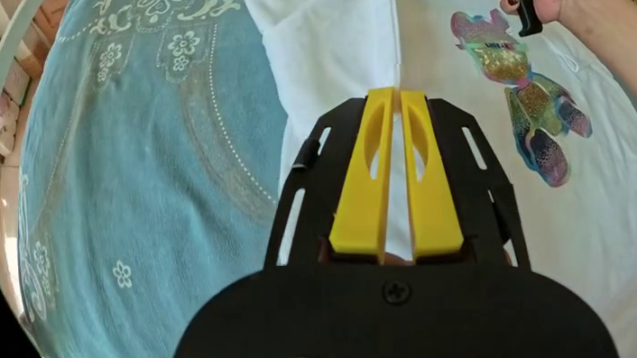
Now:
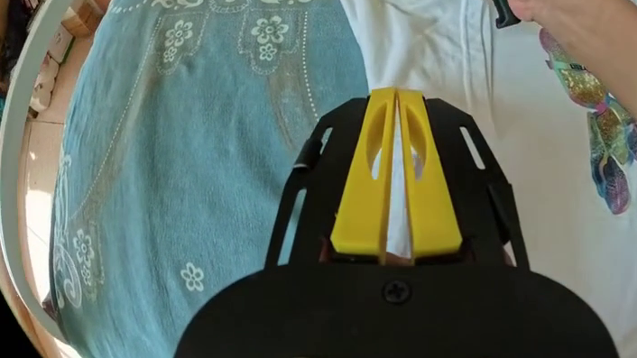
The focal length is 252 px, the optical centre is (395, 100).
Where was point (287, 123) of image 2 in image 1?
[193, 123]
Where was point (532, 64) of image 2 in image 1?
[438, 47]
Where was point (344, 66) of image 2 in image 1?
[245, 67]
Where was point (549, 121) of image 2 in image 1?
[458, 99]
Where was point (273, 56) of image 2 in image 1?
[185, 66]
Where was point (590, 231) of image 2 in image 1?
[524, 206]
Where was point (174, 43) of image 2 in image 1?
[106, 64]
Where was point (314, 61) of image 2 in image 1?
[219, 66]
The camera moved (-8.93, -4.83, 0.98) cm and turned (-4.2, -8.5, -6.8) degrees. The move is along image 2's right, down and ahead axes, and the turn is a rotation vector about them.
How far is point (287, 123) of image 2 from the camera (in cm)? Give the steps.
In image 1: (193, 123)
Lens distortion: too large to triangulate
Depth by eye ≈ 29.6 cm
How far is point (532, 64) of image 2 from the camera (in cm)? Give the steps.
In image 1: (438, 47)
Lens distortion: too large to triangulate
Depth by eye ≈ 40.5 cm
